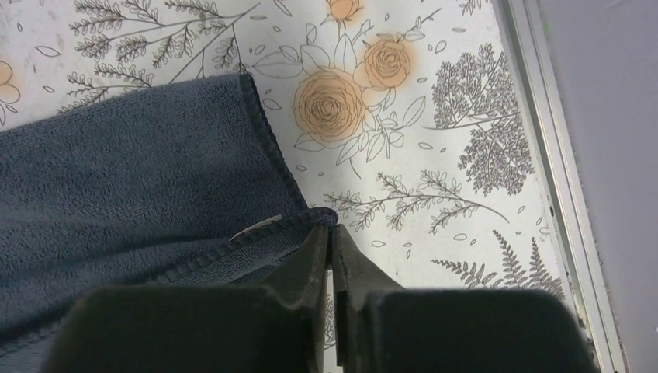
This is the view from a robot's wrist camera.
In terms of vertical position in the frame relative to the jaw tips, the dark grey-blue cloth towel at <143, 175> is further up.
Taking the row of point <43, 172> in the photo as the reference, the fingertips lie below it.
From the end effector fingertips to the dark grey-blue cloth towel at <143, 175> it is 0.096 m.
